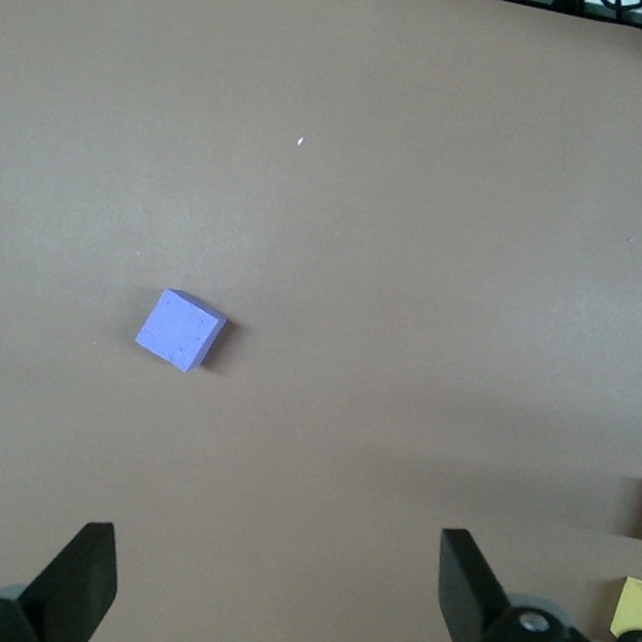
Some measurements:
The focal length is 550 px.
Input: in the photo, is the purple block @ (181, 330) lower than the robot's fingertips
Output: No.
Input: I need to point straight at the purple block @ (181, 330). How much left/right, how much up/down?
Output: Move 11.7 cm left and 4.6 cm up to align with the purple block @ (181, 330).
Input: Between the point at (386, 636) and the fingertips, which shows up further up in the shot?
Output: In the shot, the fingertips appear further up.
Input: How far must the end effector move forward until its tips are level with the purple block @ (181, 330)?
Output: That'd be 37.2 cm.
